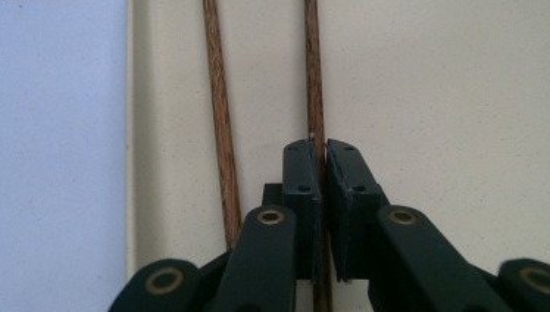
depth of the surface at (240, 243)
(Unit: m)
It's roughly 0.062 meters from the lens.
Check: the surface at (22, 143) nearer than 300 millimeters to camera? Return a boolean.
True
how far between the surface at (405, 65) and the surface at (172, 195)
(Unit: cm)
Around 11.2 centimeters, point to point.
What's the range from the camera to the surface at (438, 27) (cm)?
It's roughly 15.1 centimeters from the lens.
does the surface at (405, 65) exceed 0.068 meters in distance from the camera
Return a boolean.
True
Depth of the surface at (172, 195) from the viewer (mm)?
It's 116 millimeters away.
